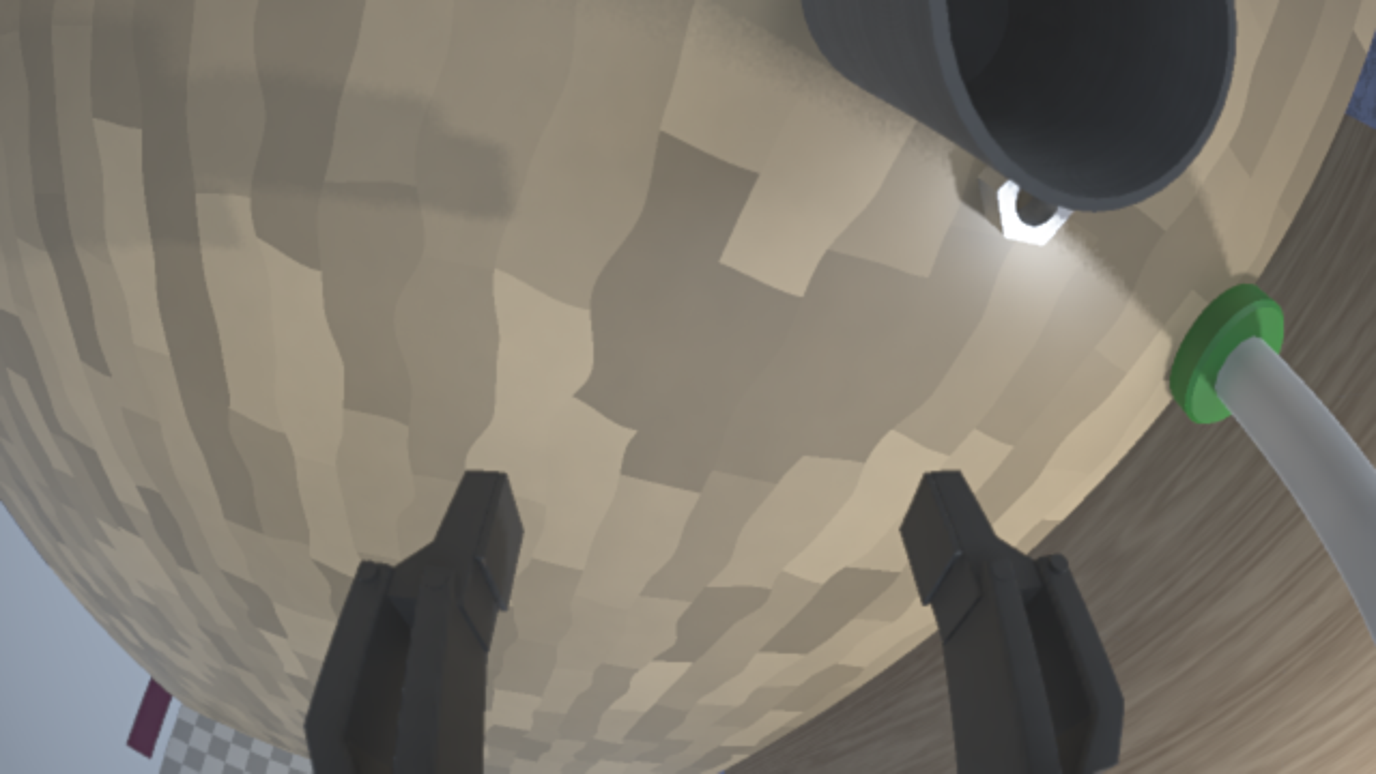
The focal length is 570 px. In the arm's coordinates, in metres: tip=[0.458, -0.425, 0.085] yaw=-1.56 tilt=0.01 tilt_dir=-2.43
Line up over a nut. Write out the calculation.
Nut: at (1030, 213)
Where the gripper would land: (701, 279)
Offset right in the picture ≈ 0.126 m
Offset up in the picture ≈ 0.040 m
Picture right, in the arm's axes = (cos(yaw), sin(yaw)) = (cos(-1.56), sin(-1.56)) = (0.011, -1.000)
Picture up, in the arm's axes = (-sin(yaw), cos(yaw)) = (1.000, 0.011)
Move = offset right · picture right + offset up · picture up = 0.126 · (0.011, -1.000) + 0.040 · (1.000, 0.011) = (0.041, -0.126) m
Goal = tip + move = (0.458, -0.425) + (0.041, -0.126) = (0.499, -0.551) m
Length of the move = √(0.041² + (-0.126)²) = 0.133 m
Lined up before moving (within 0.02 m)? 0.133 ≥ 0.02, so no
